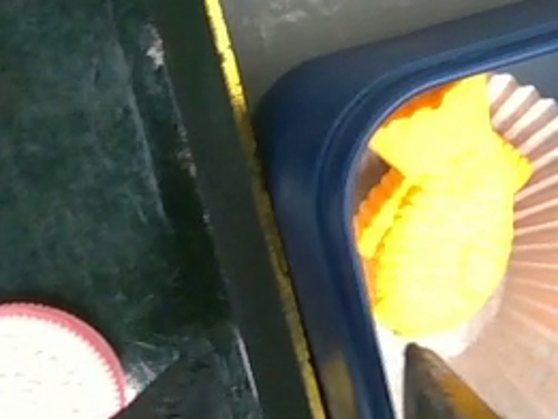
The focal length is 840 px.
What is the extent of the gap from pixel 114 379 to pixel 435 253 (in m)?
0.07

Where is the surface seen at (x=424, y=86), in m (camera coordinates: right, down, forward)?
(0.022, -0.019, 0.129)

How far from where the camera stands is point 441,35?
0.526ft

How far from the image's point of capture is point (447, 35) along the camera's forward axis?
0.516 feet

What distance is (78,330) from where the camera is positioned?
171mm

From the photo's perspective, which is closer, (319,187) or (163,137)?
(319,187)

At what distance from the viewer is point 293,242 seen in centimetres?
15.0

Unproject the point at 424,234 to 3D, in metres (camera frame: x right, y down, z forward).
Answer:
(0.030, 0.005, 0.172)

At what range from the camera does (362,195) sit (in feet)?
0.57

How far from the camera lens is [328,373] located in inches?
6.05

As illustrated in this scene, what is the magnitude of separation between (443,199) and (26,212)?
8.5cm

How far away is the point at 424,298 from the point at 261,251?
0.04 metres

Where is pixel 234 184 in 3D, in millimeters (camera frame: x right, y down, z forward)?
(-9, -5, 172)

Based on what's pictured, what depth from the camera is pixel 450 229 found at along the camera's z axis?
17.3 cm

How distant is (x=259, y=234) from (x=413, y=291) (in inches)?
1.41

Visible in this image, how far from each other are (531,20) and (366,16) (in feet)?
0.15

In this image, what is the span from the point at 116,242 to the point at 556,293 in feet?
0.31

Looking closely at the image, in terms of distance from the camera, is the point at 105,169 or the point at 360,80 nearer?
the point at 360,80

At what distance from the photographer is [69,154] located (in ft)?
0.56

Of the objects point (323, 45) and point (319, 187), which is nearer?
point (319, 187)

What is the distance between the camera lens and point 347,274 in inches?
4.96
